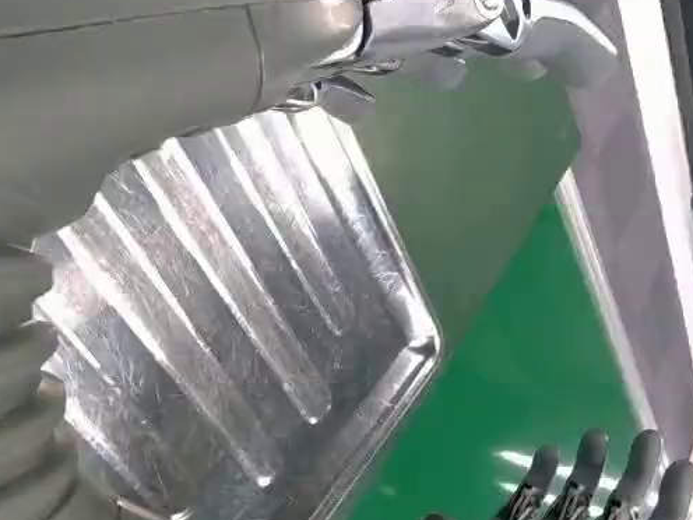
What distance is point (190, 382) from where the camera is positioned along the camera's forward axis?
27.5 centimetres

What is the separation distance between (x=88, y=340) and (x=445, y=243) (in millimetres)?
322

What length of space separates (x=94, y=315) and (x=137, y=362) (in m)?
0.028

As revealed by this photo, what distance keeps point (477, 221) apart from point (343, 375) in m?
0.248

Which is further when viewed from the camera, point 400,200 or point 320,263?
point 400,200

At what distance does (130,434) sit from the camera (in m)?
0.255

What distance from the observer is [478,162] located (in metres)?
0.530

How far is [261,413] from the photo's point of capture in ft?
0.994

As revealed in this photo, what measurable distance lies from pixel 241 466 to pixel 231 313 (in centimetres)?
7.4

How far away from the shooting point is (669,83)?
2.159 m

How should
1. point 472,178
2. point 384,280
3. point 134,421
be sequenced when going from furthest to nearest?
point 472,178 → point 384,280 → point 134,421

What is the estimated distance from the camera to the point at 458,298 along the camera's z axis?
0.518 meters

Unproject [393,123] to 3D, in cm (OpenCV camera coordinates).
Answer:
(3.5, -10.1, 44.4)

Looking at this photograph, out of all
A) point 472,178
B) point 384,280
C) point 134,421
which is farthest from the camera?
point 472,178

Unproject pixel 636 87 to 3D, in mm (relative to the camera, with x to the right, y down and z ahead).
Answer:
(1084, -645, 2170)

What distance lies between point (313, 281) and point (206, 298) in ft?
0.215

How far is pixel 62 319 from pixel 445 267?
0.331 metres

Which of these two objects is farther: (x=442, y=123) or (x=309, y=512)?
(x=442, y=123)

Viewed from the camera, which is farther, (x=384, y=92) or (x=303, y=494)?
(x=384, y=92)

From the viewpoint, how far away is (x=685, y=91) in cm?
217.8

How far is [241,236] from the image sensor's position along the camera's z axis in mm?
294

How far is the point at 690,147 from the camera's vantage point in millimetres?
2231

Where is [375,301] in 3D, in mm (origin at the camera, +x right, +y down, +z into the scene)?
(17, 24, 355)
